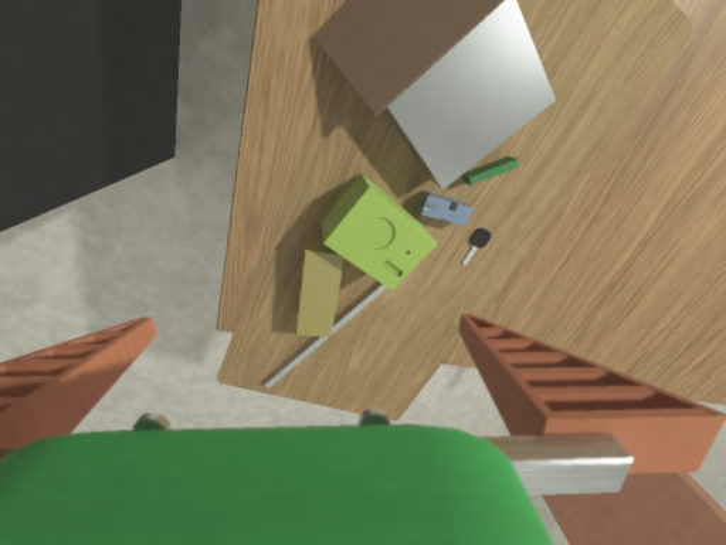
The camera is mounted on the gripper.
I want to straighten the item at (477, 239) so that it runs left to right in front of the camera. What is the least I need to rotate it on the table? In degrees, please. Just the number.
64

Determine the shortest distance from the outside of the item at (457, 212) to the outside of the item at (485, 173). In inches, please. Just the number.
0.9

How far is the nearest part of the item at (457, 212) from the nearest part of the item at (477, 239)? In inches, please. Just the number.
1.2

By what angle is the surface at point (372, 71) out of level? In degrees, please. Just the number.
31

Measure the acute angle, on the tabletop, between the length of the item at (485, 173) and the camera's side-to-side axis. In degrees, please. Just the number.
19

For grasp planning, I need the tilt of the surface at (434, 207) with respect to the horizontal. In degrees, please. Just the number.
0

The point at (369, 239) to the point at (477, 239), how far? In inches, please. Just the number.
6.4

